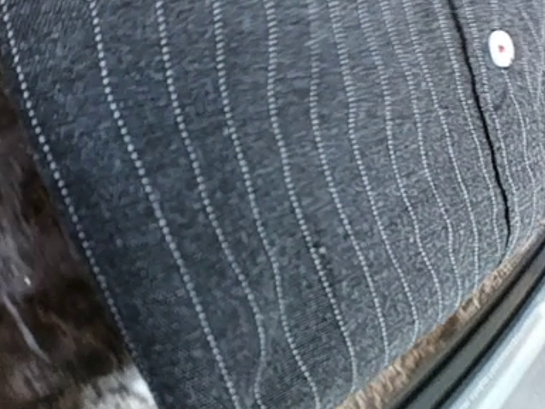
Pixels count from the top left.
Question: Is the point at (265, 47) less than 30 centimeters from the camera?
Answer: yes

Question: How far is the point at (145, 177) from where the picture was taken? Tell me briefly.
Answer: The depth is 9.6 centimeters.

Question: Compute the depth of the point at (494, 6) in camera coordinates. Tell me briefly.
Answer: Depth: 16.5 centimeters.

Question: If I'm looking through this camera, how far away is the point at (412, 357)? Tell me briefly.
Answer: About 21.1 centimeters from the camera.

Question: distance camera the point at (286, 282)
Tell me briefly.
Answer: It's 11.7 centimeters away.

